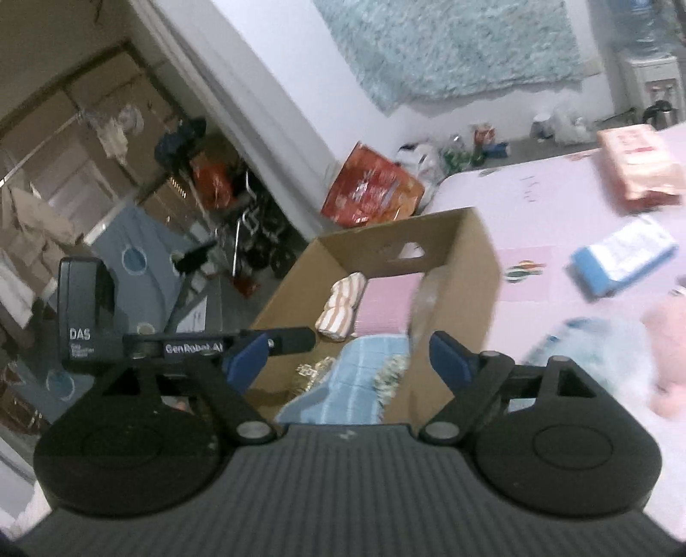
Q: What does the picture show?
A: A black gripper with blue-tipped jaws is held in front of an open cardboard box of folded cloth items, beside a pale table in a cluttered room.
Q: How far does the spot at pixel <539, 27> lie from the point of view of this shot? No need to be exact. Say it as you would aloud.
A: One hundred one centimetres
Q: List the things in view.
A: Gripper, cardboard box, folded cloths, pale table, red packet, blue-and-white package, hanging patterned cloth, water dispenser
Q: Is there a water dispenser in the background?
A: Yes, there is one in the top right corner.
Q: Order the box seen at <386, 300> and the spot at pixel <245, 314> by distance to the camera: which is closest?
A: The box seen at <386, 300>
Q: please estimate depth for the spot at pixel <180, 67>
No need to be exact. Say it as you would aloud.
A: One hundred forty-four centimetres
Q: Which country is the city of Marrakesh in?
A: Marrakesh is in Morocco.
